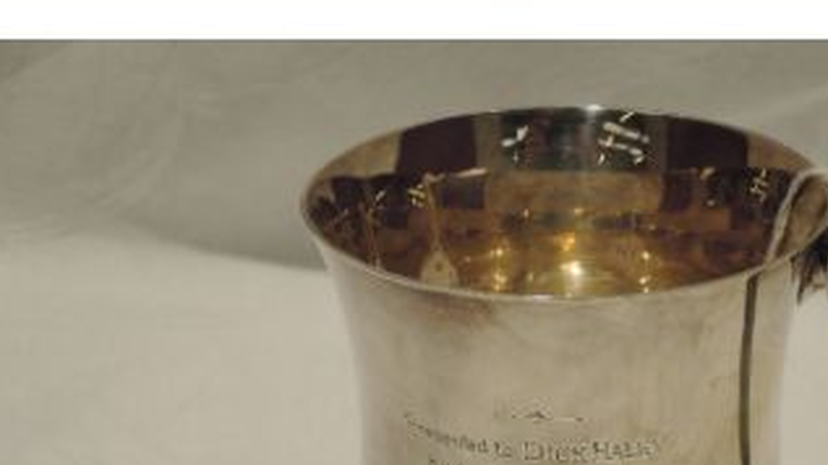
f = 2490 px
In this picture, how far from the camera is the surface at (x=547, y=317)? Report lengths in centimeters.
41.4 cm.

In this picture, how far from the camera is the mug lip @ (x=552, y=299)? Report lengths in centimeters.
41.1 cm.

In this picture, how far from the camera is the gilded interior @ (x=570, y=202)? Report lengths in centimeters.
51.6 cm.

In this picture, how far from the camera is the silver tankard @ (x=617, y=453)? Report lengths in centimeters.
43.4 cm.

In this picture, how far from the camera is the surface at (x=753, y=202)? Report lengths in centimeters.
49.7 cm.

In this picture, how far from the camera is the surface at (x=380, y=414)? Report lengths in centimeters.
44.8 cm.

